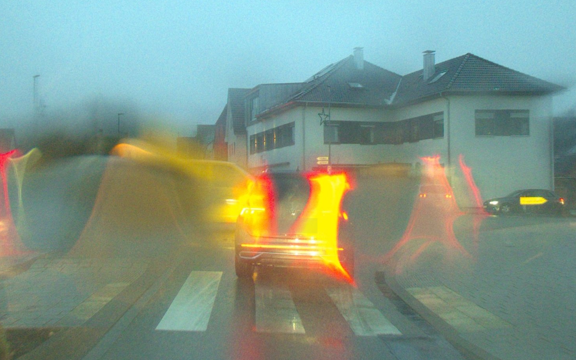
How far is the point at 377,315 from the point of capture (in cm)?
740

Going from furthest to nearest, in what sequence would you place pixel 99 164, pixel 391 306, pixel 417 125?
pixel 417 125, pixel 99 164, pixel 391 306

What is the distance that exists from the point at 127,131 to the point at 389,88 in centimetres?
4220

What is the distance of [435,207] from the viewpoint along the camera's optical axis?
27.3m

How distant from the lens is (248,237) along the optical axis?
8.95 meters

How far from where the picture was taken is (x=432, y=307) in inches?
307

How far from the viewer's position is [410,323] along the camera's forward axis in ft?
23.1

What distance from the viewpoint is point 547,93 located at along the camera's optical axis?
141 feet

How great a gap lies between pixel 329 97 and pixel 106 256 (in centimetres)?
3813

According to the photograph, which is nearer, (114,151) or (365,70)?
(114,151)

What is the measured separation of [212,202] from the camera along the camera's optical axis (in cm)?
1753

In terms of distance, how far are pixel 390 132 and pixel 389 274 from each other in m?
40.1

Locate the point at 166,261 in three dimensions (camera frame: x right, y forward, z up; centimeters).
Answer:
(-208, 1084, -134)

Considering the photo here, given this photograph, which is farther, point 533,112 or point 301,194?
point 533,112

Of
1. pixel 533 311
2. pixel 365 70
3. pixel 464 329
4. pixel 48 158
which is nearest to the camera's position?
pixel 464 329

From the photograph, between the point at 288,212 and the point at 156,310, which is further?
the point at 288,212

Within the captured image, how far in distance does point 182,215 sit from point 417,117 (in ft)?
107

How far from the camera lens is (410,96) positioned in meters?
47.6

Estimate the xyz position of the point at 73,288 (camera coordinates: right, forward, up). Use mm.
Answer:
(-2890, 8501, -1394)

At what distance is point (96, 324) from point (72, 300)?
4.01 feet

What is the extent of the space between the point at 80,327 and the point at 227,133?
223 feet

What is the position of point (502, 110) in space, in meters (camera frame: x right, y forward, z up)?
(14.48, 43.02, 4.45)

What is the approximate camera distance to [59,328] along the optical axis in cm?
624
